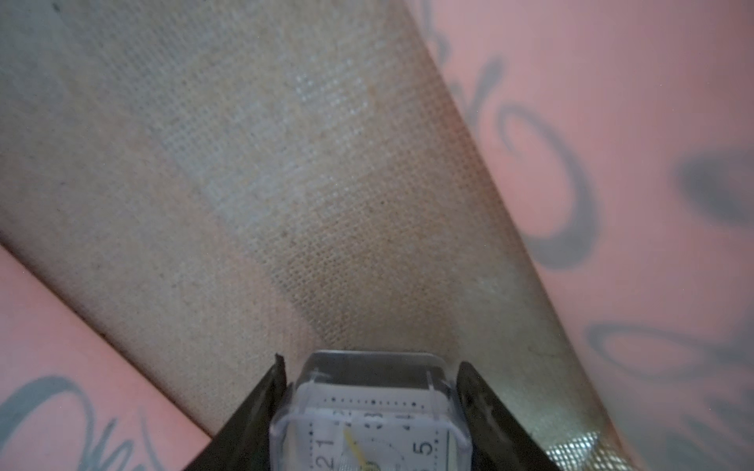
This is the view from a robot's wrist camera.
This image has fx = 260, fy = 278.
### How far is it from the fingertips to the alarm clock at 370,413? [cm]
2.5 centimetres

